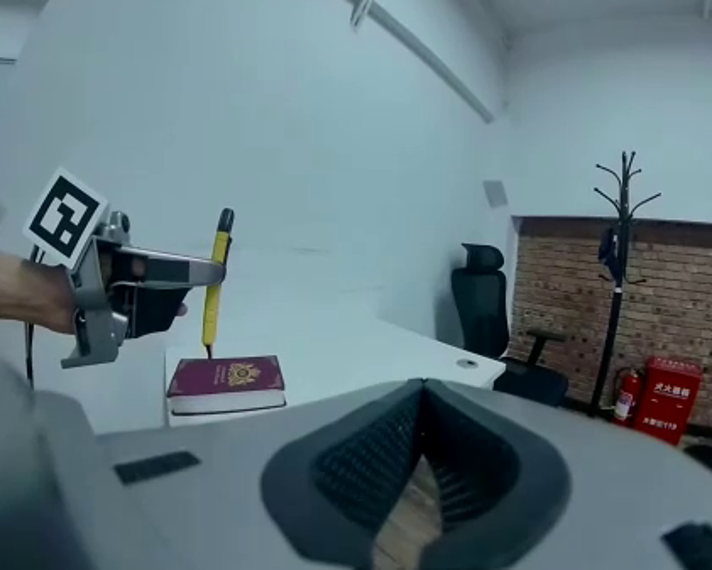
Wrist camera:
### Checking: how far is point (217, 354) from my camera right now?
73.7 cm

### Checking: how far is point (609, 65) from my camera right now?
84.0 cm

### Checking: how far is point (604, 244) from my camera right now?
97.3 cm

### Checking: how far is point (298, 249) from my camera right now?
92.4 cm

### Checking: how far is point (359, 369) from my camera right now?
71.8 cm

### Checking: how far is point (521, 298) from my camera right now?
176.3 cm

